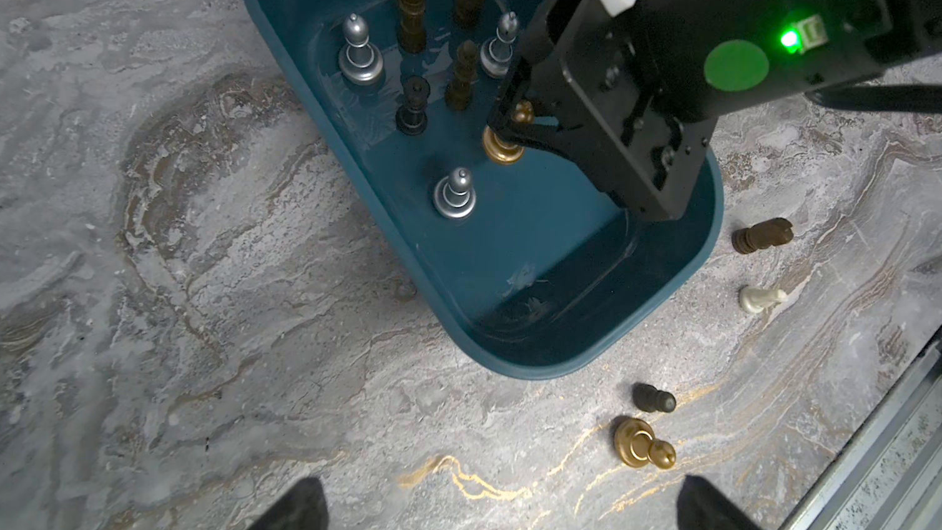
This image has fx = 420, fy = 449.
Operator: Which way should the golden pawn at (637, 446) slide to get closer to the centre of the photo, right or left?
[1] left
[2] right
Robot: 1
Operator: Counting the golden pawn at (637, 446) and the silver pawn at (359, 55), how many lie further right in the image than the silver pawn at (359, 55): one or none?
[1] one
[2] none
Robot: 1
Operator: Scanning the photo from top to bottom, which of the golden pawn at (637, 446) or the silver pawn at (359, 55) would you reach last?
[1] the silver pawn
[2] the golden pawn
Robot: 2
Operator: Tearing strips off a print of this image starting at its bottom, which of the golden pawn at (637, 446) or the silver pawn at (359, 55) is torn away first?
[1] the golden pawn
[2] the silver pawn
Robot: 1
